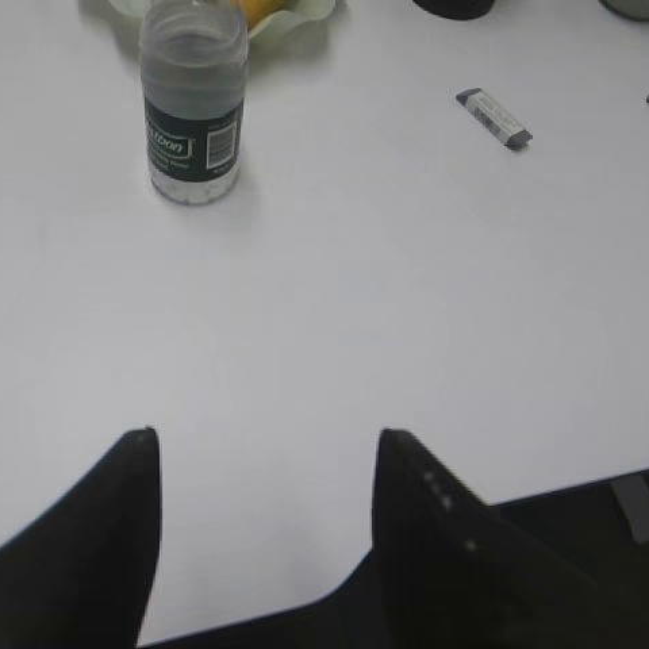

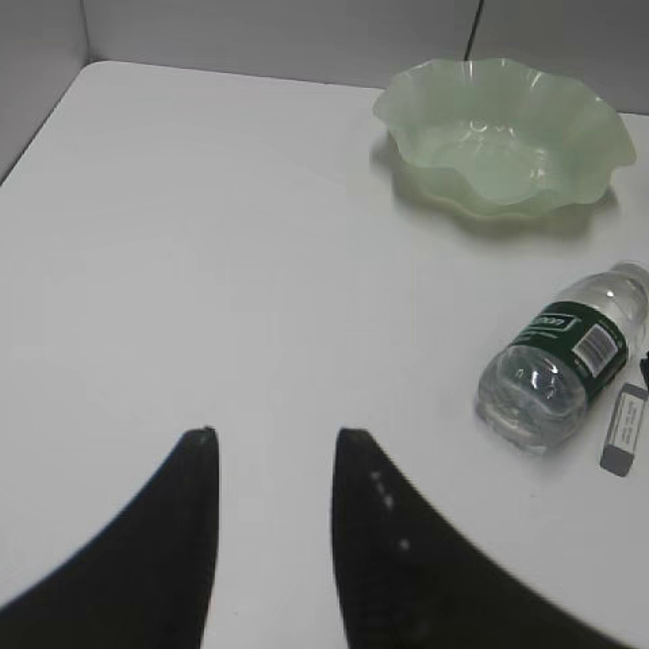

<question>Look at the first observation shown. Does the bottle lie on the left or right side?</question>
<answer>left</answer>
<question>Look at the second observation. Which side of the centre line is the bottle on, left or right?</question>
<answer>right</answer>
